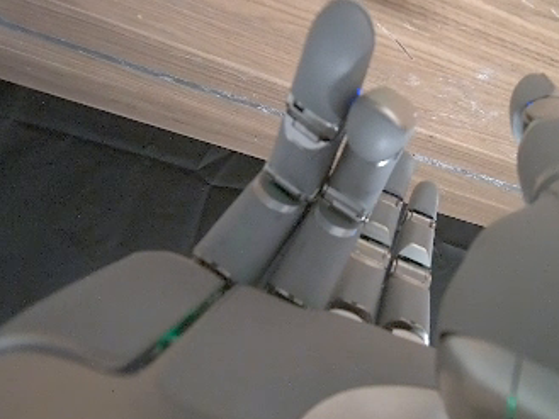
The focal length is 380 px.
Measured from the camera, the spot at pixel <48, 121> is 73 centimetres away.
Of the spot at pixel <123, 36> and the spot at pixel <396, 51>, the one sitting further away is the spot at pixel <123, 36>.
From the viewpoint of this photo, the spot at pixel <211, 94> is 45 centimetres away.
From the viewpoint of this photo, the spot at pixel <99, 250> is 69 centimetres away.
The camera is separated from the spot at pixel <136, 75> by 48 centimetres.
